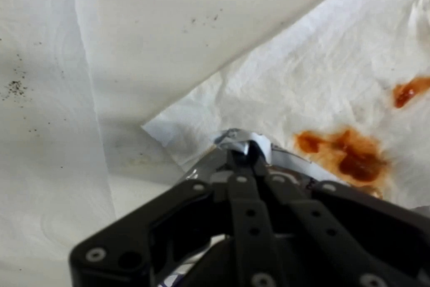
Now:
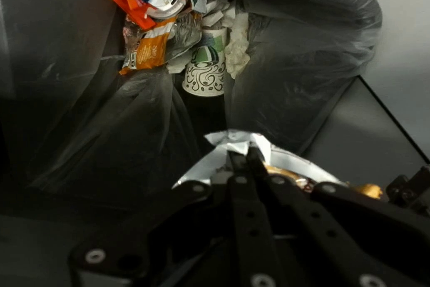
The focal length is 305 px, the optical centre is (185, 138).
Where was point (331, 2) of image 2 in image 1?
out of view
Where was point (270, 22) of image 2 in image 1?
out of view
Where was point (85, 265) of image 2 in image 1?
on the gripper
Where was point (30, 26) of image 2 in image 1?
out of view
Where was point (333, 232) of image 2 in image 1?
on the gripper
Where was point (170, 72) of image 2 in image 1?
hidden
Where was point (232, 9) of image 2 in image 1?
out of view
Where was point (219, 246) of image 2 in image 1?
on the gripper
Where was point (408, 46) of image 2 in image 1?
out of view
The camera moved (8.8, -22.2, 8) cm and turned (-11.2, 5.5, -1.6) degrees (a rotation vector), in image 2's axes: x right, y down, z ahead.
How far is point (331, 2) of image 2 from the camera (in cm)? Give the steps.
Same point in image 1: out of view, so can't triangulate
Depth by eye ≈ 29.9 cm
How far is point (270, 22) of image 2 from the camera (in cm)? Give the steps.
Same point in image 1: out of view, so can't triangulate
Depth by eye ≈ 42.2 cm
